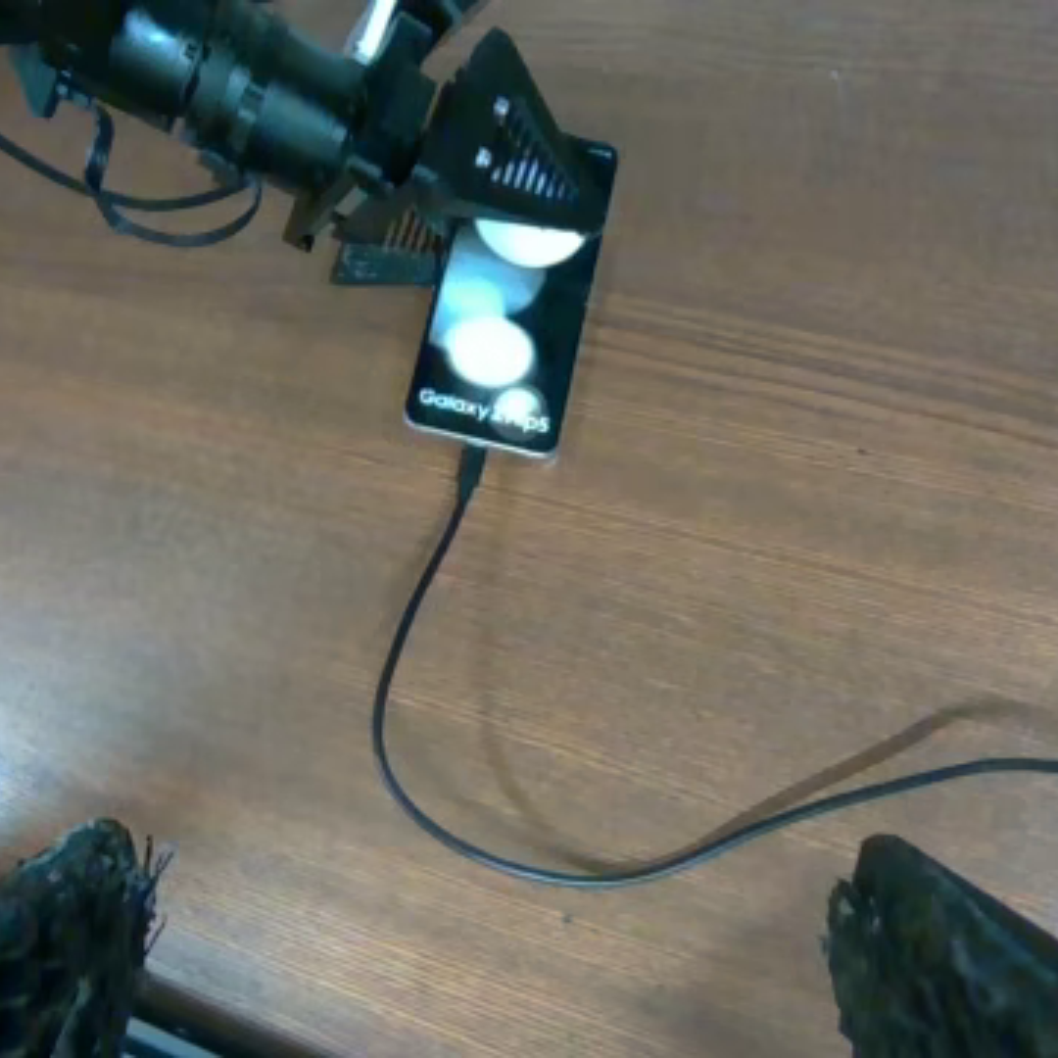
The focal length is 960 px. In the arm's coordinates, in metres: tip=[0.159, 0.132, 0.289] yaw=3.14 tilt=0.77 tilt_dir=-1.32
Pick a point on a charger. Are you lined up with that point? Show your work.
Charger: pixel (471, 468)
Spot straight below the gripper: (683, 846)
Error right in the image ~ -0.086 m
Error up in the image ~ 0.165 m
Image right, in the arm's axes = (cos(yaw), sin(yaw)) = (cos(3.14), sin(3.14)) = (-1.000, 0.002)
Image up, in the arm's axes = (-sin(yaw), cos(yaw)) = (-0.002, -1.000)
Move = error right * image right + error up * image up = -0.086 * (-1.000, 0.002) + 0.165 * (-0.002, -1.000) = (0.086, -0.165) m
New position = tip + move = (0.159, 0.132) + (0.086, -0.165) = (0.245, -0.033) m
Length of the move = sqrt(0.086**2 + (-0.165)**2) = 0.186 m
Lined up (within 0.02 m)? 0.186 >= 0.02, so no
